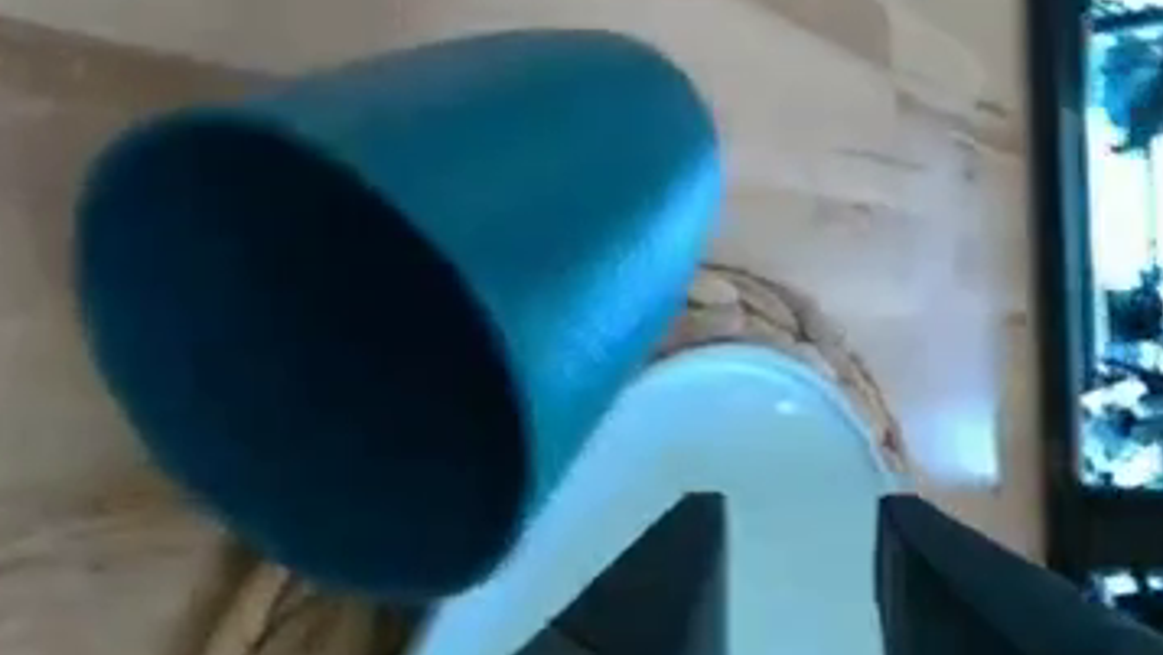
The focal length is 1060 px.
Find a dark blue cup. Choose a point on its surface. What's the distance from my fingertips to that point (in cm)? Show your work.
Where the fingertips would meet: at (819, 549), depth ~ 11.0 cm
Dark blue cup: at (369, 376), depth ~ 16.2 cm
Ahead = object depth - fingertip depth = 16.2 - 11.0 = 5.2 cm
Right of the fingertips ~ -6.4 cm
Down from the fingertips ~ -1.7 cm
Distance = sqrt(ahead**2 + right**2 + down**2) = sqrt(5.2**2 + (-6.4)**2 + (-1.7)**2) = 8.4 cm
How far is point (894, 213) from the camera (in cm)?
43.1
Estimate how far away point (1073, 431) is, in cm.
62.0
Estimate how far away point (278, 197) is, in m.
0.156
